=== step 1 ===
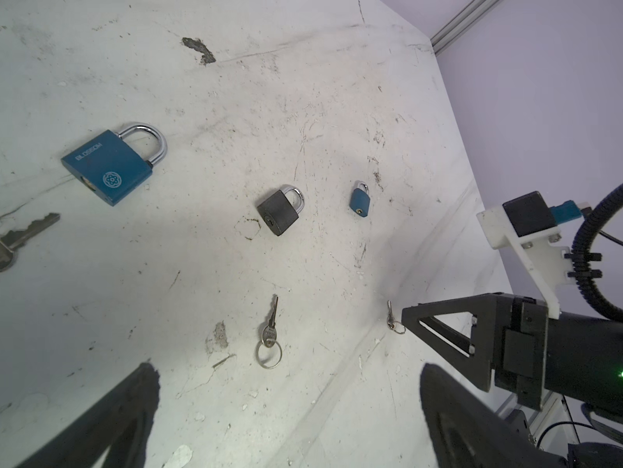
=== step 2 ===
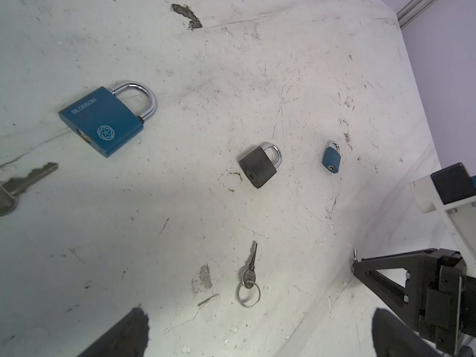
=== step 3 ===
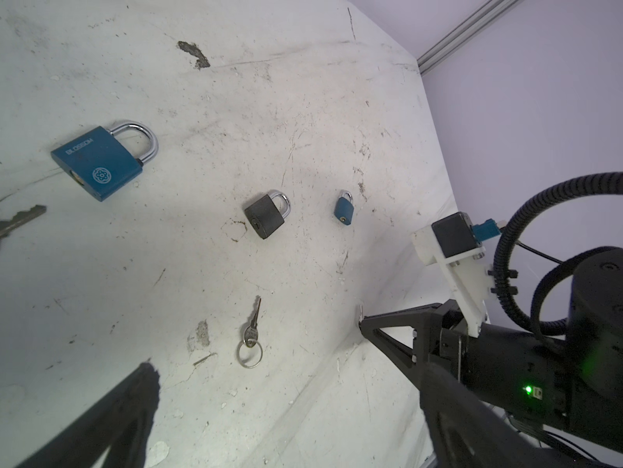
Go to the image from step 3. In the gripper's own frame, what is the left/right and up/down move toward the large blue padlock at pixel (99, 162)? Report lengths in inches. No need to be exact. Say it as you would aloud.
Left five inches, then up two inches
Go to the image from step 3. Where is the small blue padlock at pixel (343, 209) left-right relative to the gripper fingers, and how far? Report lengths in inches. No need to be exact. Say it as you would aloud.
Right three inches
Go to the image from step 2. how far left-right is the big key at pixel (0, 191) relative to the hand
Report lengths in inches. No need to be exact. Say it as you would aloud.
Left six inches
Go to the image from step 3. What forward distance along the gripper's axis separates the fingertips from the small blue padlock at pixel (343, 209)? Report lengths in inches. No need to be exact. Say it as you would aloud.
Ten inches
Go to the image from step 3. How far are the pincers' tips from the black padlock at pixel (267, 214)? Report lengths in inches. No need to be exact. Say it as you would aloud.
Seven inches
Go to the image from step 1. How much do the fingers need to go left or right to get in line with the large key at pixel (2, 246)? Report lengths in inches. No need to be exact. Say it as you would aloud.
Left six inches
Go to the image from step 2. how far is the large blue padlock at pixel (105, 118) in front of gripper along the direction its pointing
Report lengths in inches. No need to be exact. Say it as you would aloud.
Four inches
